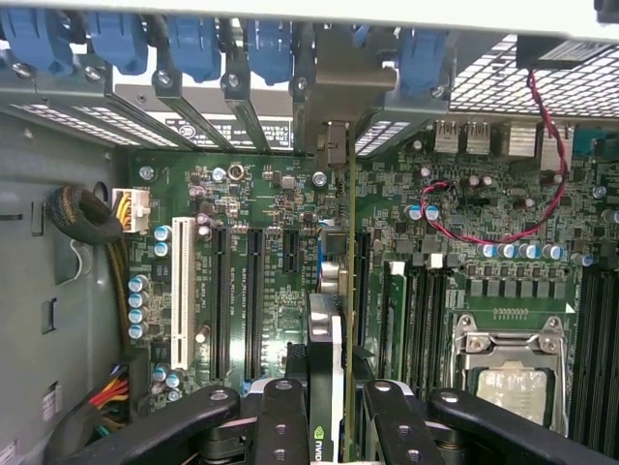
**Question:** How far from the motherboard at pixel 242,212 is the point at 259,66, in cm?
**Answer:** 12.6 cm.

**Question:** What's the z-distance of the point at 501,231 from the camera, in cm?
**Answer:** 22.9 cm.

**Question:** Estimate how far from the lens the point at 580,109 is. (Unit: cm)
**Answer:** 17.9 cm.

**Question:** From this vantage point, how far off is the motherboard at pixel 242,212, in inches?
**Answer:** 8.8 in.

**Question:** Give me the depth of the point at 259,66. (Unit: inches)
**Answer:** 4.1 in.

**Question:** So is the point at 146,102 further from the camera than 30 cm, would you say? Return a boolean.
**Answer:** False

